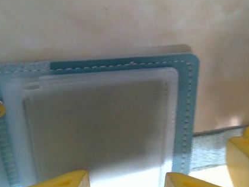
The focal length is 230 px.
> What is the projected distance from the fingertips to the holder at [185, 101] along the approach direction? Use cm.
2.2 cm
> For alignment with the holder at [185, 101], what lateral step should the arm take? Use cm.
right: 2.6 cm
